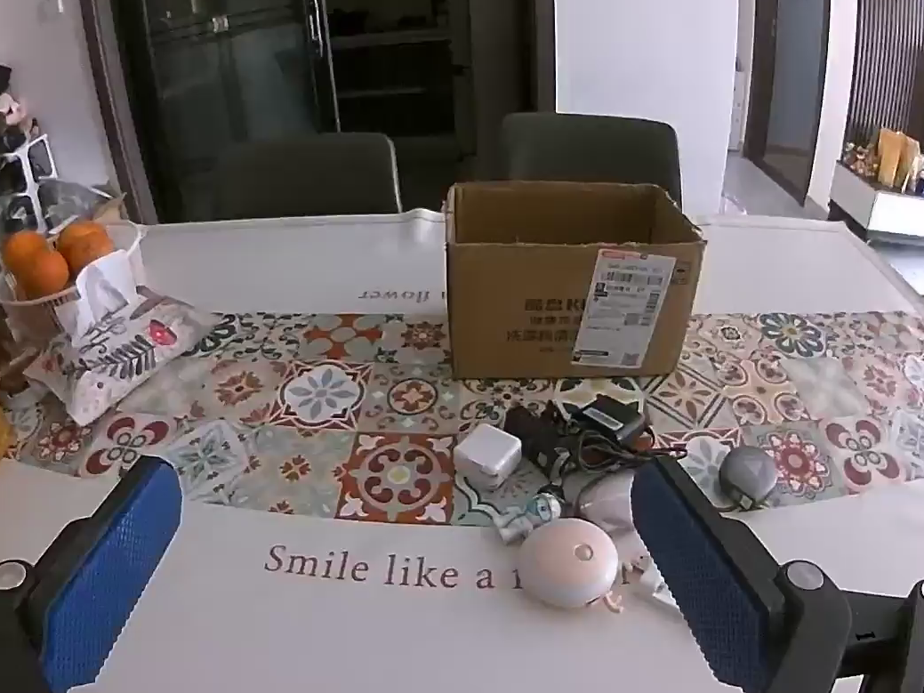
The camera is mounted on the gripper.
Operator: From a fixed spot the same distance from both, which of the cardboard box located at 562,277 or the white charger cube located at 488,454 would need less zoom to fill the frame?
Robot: the cardboard box
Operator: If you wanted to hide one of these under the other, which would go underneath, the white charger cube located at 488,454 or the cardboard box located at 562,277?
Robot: the white charger cube
